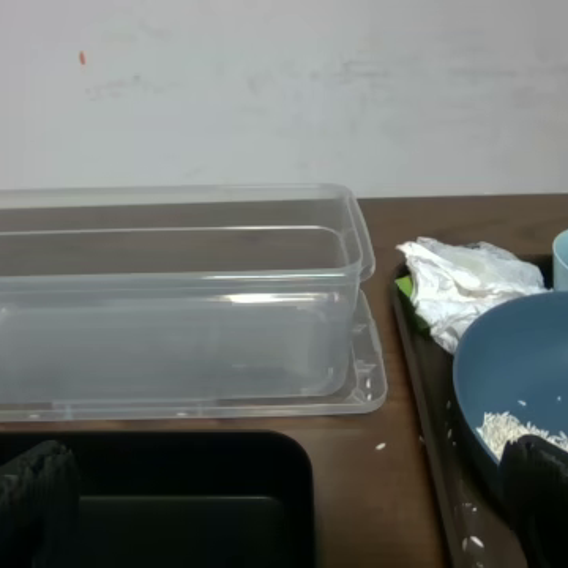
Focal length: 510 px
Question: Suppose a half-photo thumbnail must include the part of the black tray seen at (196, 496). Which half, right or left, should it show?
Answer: Left.

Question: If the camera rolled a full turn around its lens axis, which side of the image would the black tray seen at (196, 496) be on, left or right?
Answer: Left.

